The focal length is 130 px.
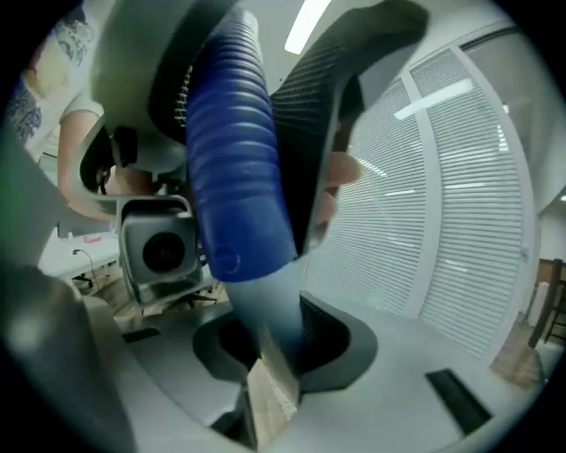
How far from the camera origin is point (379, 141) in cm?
85.2

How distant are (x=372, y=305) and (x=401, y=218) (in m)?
0.626

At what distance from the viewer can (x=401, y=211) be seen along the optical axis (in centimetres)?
69.0

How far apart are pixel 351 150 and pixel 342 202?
0.555 metres

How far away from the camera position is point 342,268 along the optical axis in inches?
44.82

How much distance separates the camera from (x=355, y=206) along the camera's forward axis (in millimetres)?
1091

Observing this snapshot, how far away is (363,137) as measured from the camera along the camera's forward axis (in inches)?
40.61

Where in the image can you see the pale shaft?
(270,309)

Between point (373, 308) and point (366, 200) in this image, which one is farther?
point (366, 200)

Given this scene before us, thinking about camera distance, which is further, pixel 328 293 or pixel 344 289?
pixel 328 293

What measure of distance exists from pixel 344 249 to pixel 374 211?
1.436ft

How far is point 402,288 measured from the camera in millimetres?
607

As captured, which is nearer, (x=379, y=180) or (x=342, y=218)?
(x=379, y=180)

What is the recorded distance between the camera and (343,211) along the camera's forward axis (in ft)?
4.076

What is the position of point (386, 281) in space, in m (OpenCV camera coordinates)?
(0.656, 0.348, 0.727)

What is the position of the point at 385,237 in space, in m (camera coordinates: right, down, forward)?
(0.675, 0.060, 0.792)

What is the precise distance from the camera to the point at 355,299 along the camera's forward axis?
93.3cm

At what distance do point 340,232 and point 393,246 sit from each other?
0.545 metres
